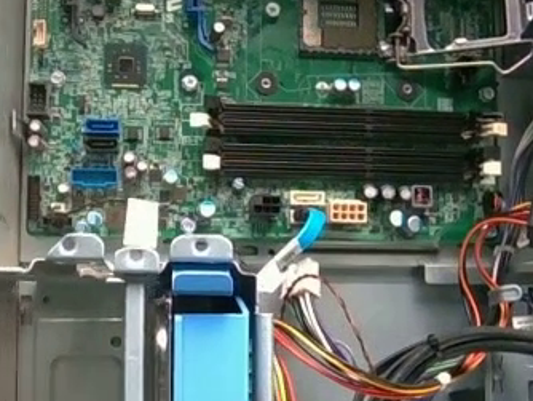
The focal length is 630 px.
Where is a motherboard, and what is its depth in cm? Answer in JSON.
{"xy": [219, 77], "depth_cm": 32.9}
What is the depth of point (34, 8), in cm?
32.3
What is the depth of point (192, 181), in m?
0.325
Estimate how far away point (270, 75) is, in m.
0.332
